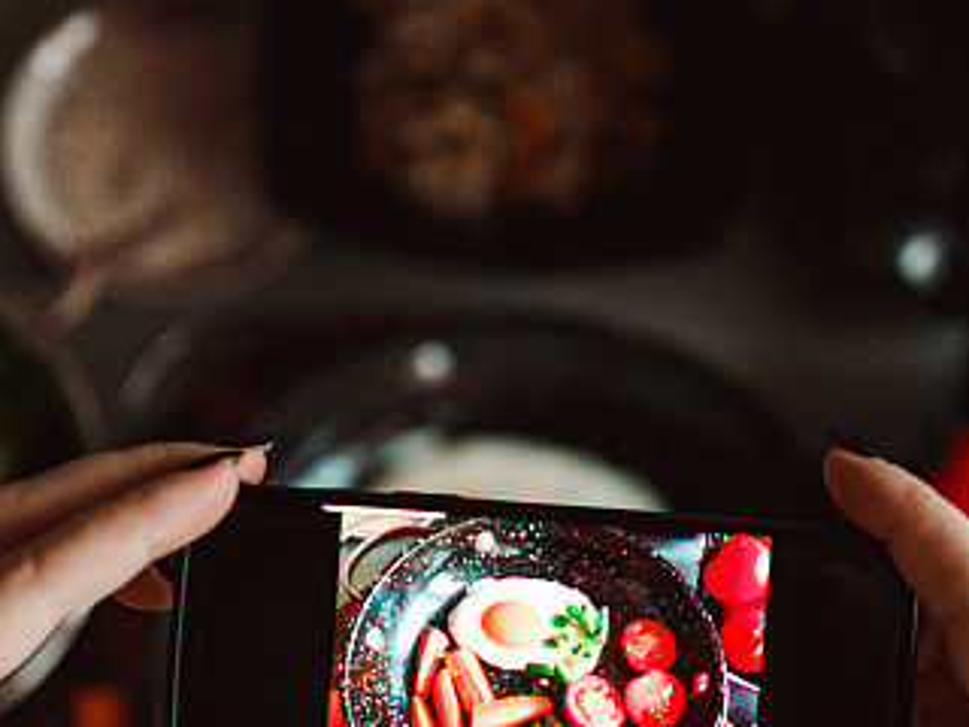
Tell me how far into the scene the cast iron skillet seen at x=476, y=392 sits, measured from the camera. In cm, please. 56.6 centimeters
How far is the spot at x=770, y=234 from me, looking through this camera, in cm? 60.1 centimeters
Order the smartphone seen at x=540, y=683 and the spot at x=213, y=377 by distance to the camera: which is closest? the smartphone seen at x=540, y=683
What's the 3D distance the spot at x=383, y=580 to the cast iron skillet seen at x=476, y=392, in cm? 18.2 centimeters
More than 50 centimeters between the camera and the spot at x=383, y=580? no
